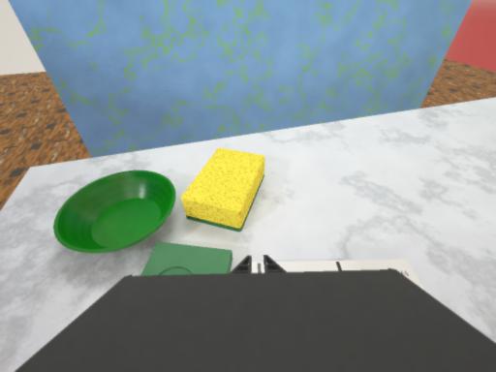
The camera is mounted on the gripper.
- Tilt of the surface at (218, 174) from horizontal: 0 deg
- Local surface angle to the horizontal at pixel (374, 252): 0 deg
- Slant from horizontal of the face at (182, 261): 1 deg
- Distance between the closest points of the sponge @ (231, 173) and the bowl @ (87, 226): 0.007 metres
